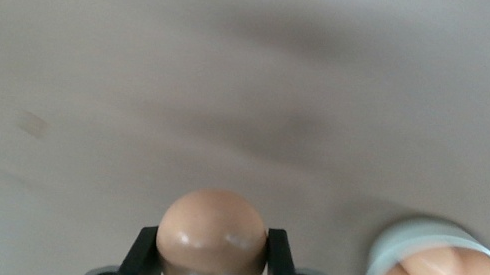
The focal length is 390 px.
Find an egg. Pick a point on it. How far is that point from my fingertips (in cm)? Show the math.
Where the fingertips would meet: pixel (216, 250), depth ≈ 16.4 cm
Egg: pixel (435, 267), depth ≈ 31.0 cm
Ahead = object depth − fingertip depth = 31.0 − 16.4 = 14.6 cm
Right of the fingertips ≈ 16.8 cm
Down from the fingertips ≈ 6.8 cm
Straight-line distance = √(ahead² + right² + down²) = √(14.6² + 16.8² + 6.8²) = 23.3 cm
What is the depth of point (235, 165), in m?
0.364
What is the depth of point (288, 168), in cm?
35.7
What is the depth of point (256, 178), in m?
0.365
